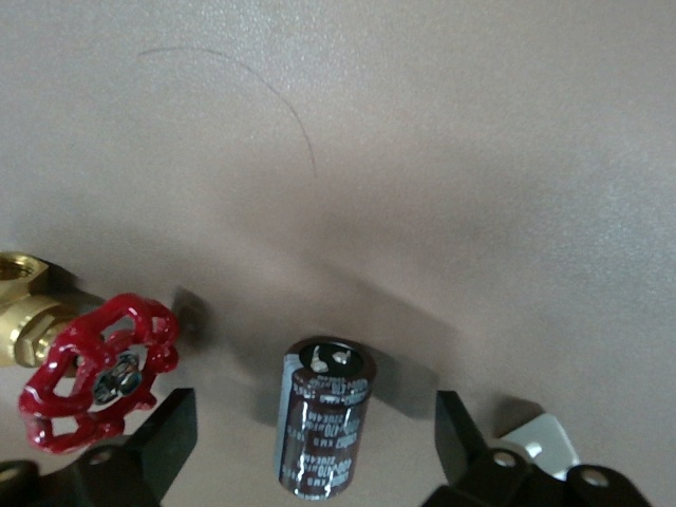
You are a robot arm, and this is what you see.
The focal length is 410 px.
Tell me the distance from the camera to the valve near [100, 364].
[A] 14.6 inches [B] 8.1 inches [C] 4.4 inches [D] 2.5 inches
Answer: C
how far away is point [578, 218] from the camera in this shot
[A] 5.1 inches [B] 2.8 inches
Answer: A
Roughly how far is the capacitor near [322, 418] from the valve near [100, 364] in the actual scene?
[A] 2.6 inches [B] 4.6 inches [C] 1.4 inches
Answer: A
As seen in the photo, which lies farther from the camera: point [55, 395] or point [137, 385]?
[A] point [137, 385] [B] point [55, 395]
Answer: A
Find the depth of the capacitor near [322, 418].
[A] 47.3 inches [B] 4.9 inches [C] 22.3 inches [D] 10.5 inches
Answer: B
